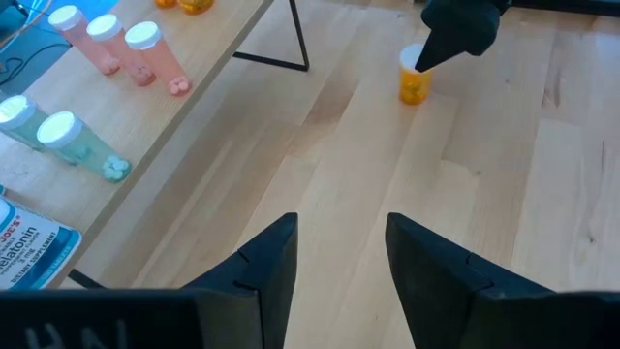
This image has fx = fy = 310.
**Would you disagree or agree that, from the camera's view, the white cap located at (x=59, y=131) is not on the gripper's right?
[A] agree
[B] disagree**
[A]

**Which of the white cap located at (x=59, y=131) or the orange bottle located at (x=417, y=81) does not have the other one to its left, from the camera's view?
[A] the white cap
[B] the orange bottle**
[A]

